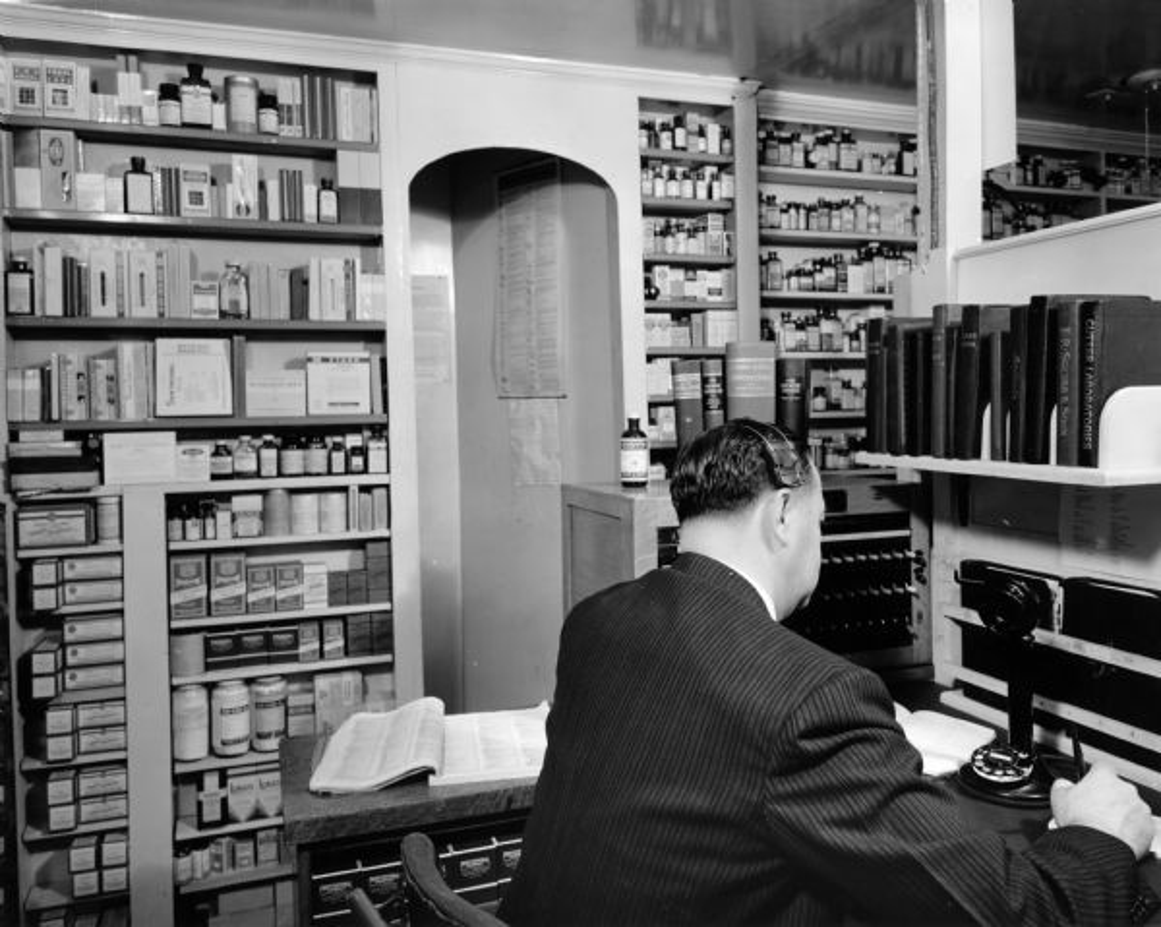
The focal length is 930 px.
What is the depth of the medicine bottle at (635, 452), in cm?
227.5
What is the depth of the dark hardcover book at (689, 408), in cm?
217.8
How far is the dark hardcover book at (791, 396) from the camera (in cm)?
216.6
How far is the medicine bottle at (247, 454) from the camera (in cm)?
371.7
